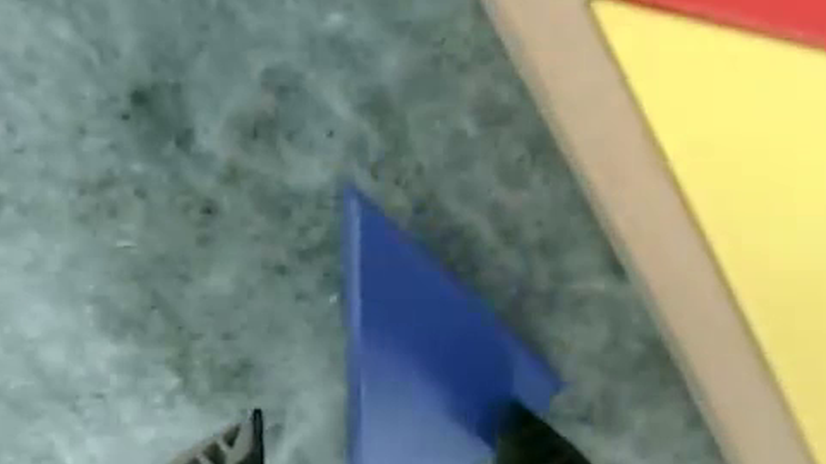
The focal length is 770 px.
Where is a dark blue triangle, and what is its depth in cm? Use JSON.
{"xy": [413, 375], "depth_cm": 12.0}
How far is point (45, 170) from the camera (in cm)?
11.8
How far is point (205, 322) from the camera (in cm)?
12.5
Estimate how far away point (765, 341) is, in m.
0.118
